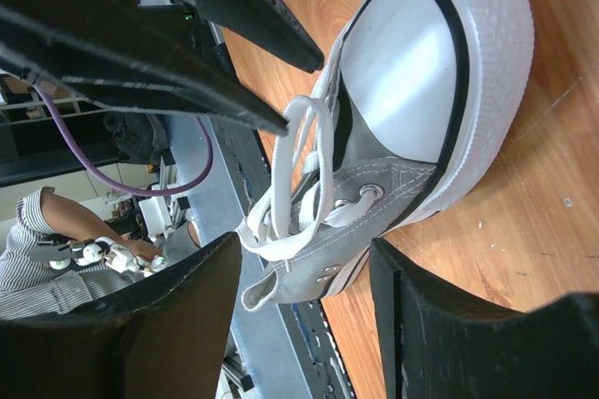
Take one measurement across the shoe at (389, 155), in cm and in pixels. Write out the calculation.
Physical size: about 7.4 cm
Opposite edges: (308, 97), (453, 202)
Apparent size = sqrt((453 - 308)^2 + (202 - 97)^2) = 179 px
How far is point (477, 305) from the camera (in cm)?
7.1
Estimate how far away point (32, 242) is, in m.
0.893
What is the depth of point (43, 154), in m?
3.887
